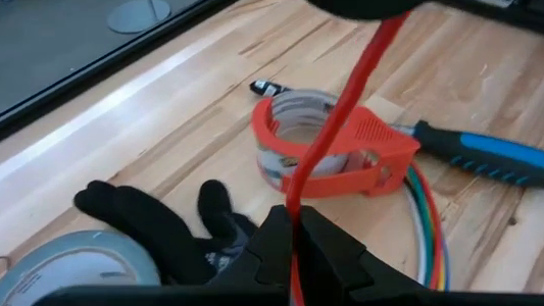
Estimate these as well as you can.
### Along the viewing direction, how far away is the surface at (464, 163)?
30.0cm

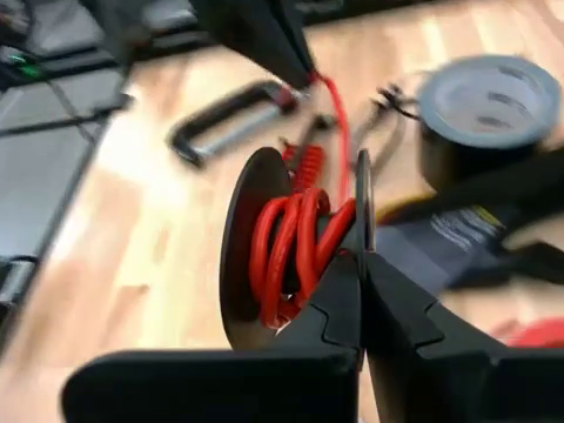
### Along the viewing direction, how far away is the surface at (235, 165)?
42.7cm

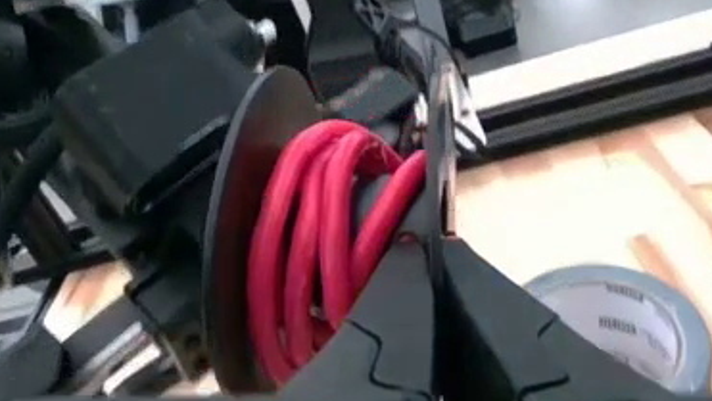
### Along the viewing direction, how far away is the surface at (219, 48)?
17.2cm

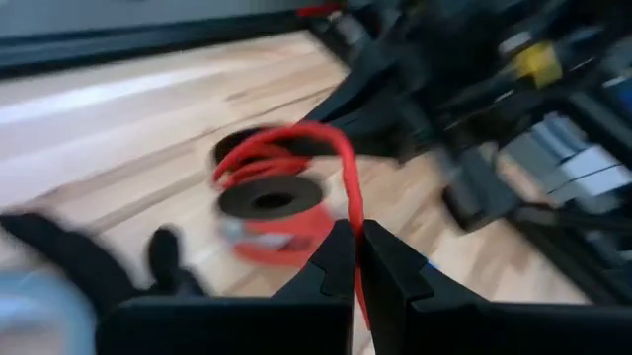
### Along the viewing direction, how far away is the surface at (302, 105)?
49.6cm

